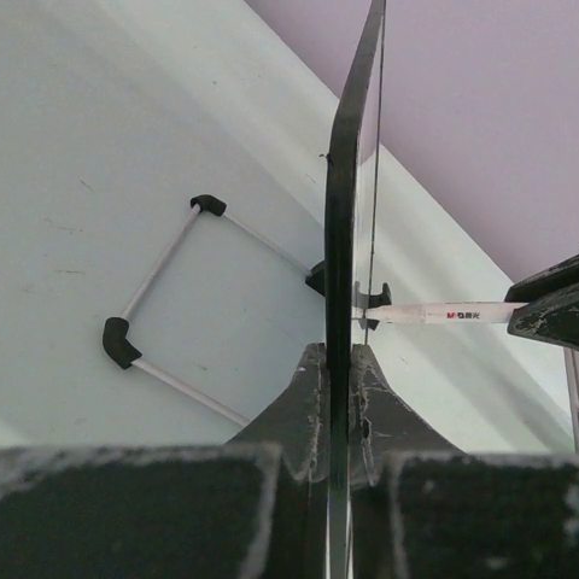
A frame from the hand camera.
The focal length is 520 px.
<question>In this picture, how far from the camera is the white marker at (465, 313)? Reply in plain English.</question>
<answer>It's roughly 9.9in from the lens.</answer>
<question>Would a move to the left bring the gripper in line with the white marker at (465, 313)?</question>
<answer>no</answer>
